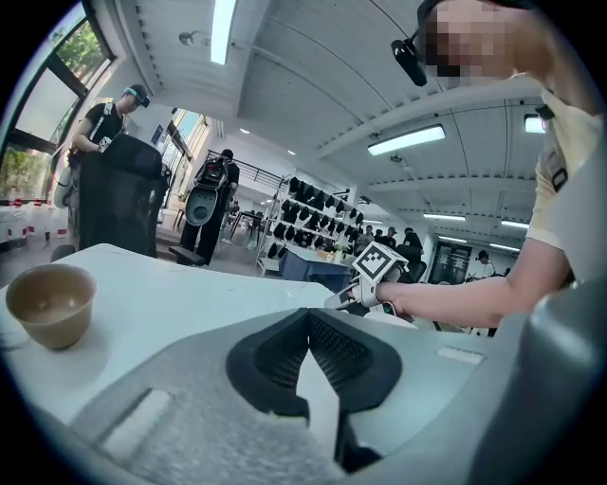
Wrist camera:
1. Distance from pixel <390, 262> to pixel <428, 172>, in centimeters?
355.1 centimeters
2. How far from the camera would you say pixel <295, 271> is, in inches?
65.2 inches
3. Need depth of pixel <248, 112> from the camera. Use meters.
2.143 meters
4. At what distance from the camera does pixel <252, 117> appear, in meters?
2.291 meters
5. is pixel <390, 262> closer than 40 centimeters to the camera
yep
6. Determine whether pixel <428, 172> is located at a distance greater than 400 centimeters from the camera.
nope
